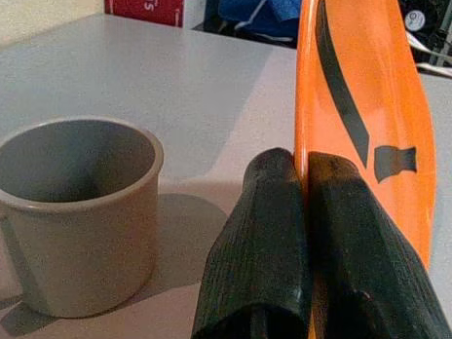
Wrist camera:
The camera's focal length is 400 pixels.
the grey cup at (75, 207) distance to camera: 16.8 cm.
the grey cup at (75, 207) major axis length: 10.8 cm.
